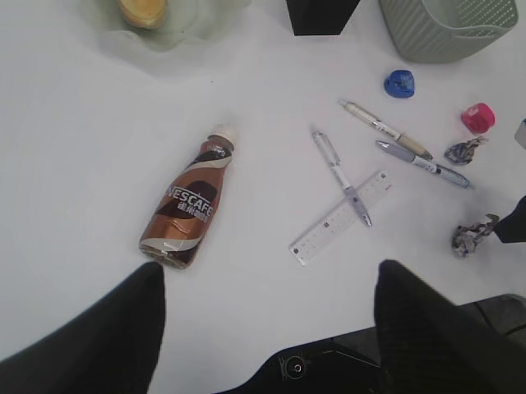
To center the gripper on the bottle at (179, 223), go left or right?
left

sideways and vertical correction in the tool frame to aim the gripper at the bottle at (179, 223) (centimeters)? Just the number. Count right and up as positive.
[-8.7, -10.8]

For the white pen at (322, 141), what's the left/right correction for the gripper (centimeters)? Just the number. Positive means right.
7.1

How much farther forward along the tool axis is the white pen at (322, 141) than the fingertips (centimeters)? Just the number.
40.3

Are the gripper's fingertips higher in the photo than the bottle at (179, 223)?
no

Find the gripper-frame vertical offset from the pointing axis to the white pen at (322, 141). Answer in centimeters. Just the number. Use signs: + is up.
-6.3

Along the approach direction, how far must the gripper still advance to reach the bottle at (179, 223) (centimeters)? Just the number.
25.7

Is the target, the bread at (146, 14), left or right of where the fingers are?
left

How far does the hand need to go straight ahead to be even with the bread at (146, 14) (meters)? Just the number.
0.408

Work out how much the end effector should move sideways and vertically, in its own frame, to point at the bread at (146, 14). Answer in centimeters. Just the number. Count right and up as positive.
[-14.1, 8.6]

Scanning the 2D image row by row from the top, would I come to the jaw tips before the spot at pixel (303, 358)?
yes

